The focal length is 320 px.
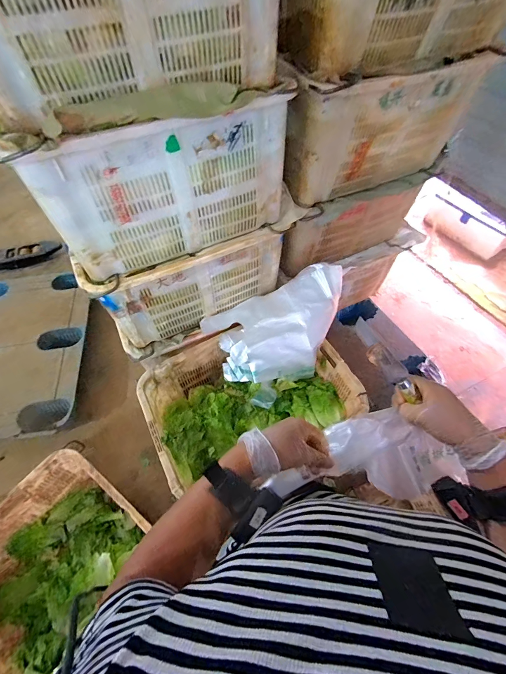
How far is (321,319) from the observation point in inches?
43.62

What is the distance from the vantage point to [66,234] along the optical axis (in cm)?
75.0

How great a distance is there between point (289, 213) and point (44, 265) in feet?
6.350

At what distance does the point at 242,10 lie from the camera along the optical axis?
23.88 inches

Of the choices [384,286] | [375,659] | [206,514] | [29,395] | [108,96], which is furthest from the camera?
[384,286]

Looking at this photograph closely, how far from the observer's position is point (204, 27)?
59.7 centimetres

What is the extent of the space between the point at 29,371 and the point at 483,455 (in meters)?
1.797

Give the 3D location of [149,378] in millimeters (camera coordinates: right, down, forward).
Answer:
(-366, 148, 1120)

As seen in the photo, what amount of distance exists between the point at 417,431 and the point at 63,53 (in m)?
0.838

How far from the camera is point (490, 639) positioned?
0.195 metres

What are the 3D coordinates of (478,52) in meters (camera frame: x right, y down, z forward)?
(0.636, -0.803, 0.897)

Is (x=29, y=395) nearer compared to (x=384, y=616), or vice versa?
(x=384, y=616)

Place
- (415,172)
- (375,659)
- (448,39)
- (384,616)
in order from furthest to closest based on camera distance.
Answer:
1. (415,172)
2. (448,39)
3. (384,616)
4. (375,659)

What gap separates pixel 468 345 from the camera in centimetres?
171.6

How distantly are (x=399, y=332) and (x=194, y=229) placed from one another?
47.04 inches

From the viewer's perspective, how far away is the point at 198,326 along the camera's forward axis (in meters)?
1.185

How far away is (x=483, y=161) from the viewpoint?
155.1 centimetres

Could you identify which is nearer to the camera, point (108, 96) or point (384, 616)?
point (384, 616)

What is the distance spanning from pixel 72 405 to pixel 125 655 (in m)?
1.500

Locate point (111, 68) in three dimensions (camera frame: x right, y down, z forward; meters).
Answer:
(-0.262, -0.498, 0.589)

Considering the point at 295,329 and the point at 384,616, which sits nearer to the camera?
the point at 384,616

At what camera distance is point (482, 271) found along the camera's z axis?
2.058 metres

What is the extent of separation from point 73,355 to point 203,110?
135.1cm
